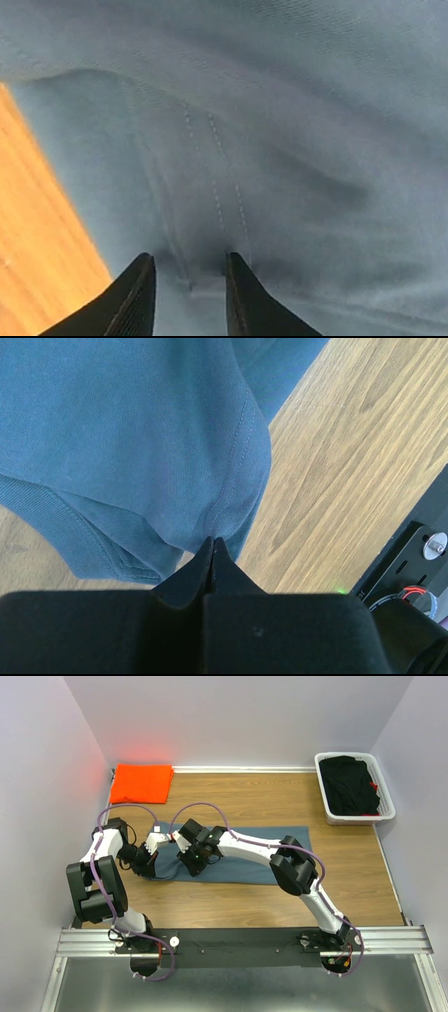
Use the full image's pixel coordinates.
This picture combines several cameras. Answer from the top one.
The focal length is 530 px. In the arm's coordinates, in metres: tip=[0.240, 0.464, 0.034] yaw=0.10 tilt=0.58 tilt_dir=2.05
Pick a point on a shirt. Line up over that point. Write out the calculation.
Shirt: at (377, 75)
Going straight down, the gripper lands at: (194, 256)
Error right in the image ≈ 0.047 m
Error up in the image ≈ 0.054 m
Image right, in the arm's axes = (cos(yaw), sin(yaw)) = (cos(0.10), sin(0.10)) = (0.995, 0.100)
Image up, in the arm's axes = (-sin(yaw), cos(yaw)) = (-0.100, 0.995)
Move = error right · image right + error up · image up = 0.047 · (0.995, 0.100) + 0.054 · (-0.100, 0.995) = (0.041, 0.058) m
Goal = tip + move = (0.240, 0.464) + (0.041, 0.058) = (0.281, 0.522) m
Length of the move = √(0.041² + 0.058²) = 0.071 m
Lined up already (within 0.02 m)? 0.071 ≥ 0.02, so no
